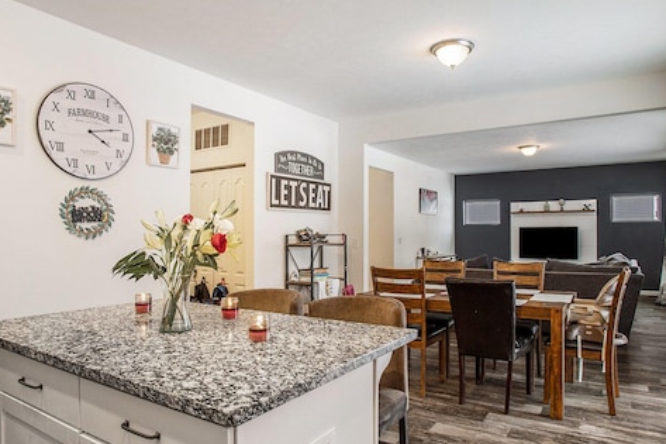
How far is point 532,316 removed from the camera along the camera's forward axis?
304 centimetres

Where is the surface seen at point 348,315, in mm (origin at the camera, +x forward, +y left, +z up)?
(2024, -71, -419)

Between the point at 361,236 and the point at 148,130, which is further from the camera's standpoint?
the point at 361,236

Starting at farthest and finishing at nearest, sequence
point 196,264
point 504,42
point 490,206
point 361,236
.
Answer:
point 490,206
point 361,236
point 504,42
point 196,264

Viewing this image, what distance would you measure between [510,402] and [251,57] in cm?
331

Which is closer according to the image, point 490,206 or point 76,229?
point 76,229

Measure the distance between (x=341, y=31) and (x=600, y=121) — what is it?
3896 mm

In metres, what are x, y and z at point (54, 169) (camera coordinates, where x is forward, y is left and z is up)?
(2.98, 1.80, 0.33)

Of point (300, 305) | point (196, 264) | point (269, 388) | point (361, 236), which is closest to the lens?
point (269, 388)

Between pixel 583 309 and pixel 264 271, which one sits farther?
pixel 264 271

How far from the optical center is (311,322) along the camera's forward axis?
185 centimetres

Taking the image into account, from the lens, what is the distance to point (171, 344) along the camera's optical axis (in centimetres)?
148

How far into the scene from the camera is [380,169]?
24.0 ft

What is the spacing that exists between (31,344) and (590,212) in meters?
9.66

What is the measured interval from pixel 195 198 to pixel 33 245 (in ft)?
8.94

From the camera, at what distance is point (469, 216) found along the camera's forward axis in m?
10.3

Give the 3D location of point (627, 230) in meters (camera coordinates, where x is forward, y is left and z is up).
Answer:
(8.59, -5.69, -0.17)

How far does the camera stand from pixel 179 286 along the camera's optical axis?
5.47 feet

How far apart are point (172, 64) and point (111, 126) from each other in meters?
0.82

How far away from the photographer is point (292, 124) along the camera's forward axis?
16.7 feet

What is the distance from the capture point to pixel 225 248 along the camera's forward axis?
1.63 m

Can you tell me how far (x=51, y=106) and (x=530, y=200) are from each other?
894 cm

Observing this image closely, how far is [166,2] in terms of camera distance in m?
2.85
